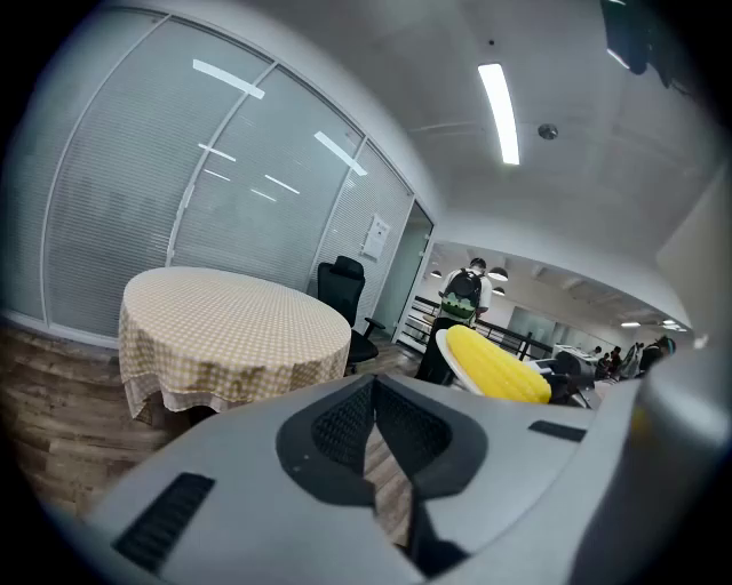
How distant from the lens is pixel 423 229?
296.6 cm

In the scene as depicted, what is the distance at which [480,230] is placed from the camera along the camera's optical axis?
2.502 meters

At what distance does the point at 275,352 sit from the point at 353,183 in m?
1.652

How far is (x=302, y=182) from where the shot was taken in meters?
1.185

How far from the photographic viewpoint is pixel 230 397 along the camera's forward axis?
11.55 inches

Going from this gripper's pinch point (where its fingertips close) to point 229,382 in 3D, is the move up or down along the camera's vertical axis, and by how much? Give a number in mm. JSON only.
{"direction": "down", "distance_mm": 146}

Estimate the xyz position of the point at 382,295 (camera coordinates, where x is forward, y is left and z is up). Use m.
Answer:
(3.048, -0.260, -0.060)

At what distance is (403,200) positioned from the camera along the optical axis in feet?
6.973

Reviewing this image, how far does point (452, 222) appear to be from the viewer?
2822mm

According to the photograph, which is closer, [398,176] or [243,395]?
[243,395]

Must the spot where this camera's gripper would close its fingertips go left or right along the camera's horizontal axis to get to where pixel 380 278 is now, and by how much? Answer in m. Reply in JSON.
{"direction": "right", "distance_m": 0.157}

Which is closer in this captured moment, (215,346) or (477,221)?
(215,346)

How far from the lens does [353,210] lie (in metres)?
1.634

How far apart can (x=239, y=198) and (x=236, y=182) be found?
111 millimetres

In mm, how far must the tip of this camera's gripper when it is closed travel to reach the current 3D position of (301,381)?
412

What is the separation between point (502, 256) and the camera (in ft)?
7.754

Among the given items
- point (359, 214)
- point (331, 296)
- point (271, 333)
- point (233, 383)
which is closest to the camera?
point (233, 383)

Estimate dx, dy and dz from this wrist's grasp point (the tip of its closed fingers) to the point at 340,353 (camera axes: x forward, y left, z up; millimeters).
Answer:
(471, 105, -163)

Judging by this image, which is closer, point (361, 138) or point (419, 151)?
point (361, 138)

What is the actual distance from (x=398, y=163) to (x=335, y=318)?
2.020 metres

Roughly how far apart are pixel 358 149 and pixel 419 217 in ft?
5.638

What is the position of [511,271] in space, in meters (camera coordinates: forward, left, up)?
(2.771, -2.790, 0.402)

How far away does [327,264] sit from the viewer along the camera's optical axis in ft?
4.879

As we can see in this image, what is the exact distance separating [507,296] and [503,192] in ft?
6.884

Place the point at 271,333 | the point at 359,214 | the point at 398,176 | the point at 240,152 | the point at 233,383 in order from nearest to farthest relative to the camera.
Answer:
1. the point at 233,383
2. the point at 271,333
3. the point at 240,152
4. the point at 359,214
5. the point at 398,176

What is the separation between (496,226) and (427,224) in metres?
1.207

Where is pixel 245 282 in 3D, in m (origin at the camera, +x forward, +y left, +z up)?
(0.893, 0.722, 0.055)
